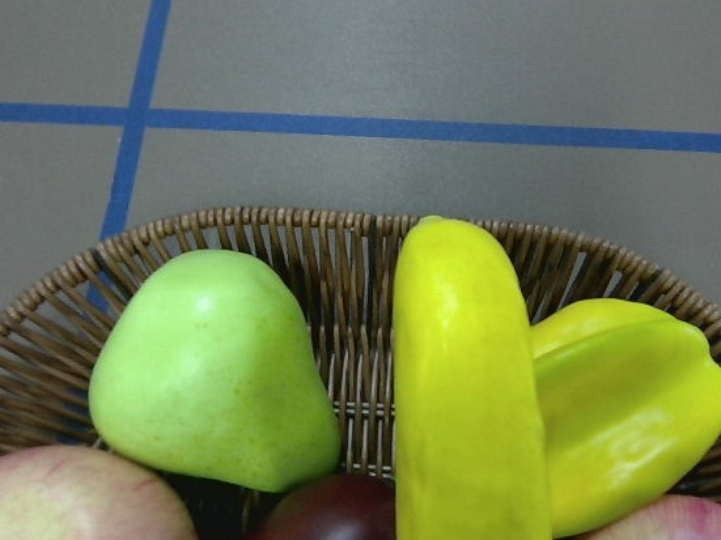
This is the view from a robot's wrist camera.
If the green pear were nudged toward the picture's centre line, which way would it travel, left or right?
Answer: right
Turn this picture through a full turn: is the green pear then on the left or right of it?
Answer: left
